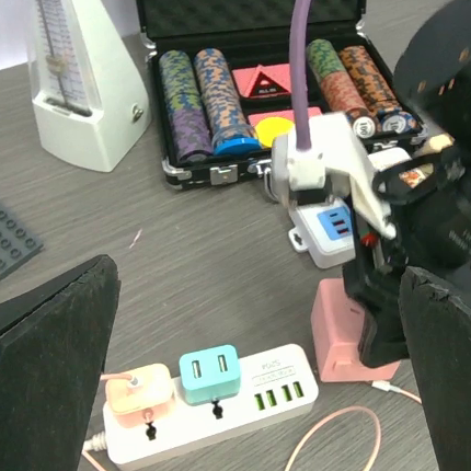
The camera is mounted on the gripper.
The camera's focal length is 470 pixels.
(1) Suppose an object were set at the exact midpoint of the blue plug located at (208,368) and the long white power strip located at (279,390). Would it show up left of the blue plug in the image? Answer in JSON.
Solution: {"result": "no"}
(2) Which way in the image should the long white power strip be dragged so it ends up nearer the blue plug, left or right? Answer in JSON.
Solution: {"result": "left"}
